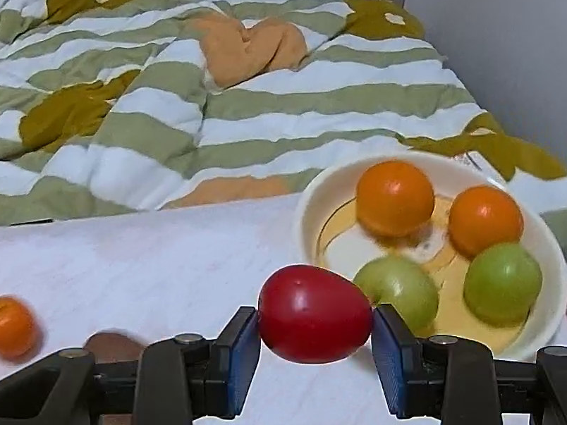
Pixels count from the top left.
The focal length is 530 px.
**Question:** Ignoring how they appear in the image, which is smaller: the small orange fruit near (395, 196) or the red cherry tomato near (316, 318)?
a: the small orange fruit
b: the red cherry tomato
**Answer:** b: the red cherry tomato

**Question:** Starting from the small orange fruit near (395, 196), which way in the image do you go to reach the red cherry tomato near (316, 318): up or down?
a: up
b: down
**Answer:** b: down

**Question:** What should the robot do to move the small orange fruit near (395, 196) to where the green apple near (387, 280) is? Give the distances along the camera's left/right, up/down and forward/back.
a: left: 1.4 cm / up: 4.8 cm / back: 6.8 cm
b: left: 1.4 cm / down: 4.8 cm / back: 6.8 cm
**Answer:** b: left: 1.4 cm / down: 4.8 cm / back: 6.8 cm

**Question:** would the red cherry tomato near (316, 318) travel farther from the camera or closer to it on its way to the small orange fruit near (395, 196)?
a: closer
b: farther
**Answer:** b: farther

